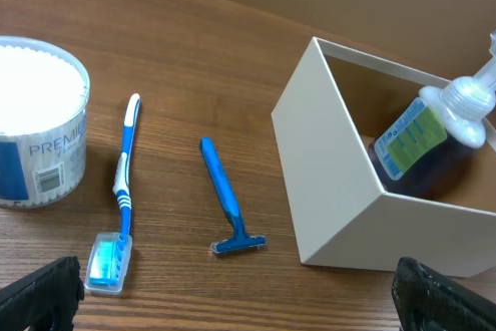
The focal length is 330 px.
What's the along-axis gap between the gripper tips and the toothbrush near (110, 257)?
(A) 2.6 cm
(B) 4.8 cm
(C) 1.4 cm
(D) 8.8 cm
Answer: D
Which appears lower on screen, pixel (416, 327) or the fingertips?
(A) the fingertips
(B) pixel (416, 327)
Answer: B
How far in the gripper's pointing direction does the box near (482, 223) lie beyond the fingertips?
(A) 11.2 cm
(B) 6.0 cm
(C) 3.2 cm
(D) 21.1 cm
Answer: A
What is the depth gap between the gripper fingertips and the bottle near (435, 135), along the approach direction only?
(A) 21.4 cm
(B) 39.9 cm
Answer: A
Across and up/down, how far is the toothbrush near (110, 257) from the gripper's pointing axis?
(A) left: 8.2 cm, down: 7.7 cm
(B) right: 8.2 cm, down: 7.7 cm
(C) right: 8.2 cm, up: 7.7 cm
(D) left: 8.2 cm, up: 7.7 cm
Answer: A
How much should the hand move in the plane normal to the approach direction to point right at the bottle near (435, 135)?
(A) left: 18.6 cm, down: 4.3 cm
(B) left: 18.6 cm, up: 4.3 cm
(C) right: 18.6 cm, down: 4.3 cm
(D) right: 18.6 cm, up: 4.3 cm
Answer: C
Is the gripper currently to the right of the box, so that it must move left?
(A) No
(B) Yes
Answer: A
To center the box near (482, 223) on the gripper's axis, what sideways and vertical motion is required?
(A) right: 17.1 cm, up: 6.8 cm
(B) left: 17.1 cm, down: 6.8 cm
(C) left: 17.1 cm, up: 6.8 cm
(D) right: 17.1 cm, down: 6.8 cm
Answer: D
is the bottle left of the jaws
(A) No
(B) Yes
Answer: A
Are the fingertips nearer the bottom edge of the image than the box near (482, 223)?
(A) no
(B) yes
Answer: B
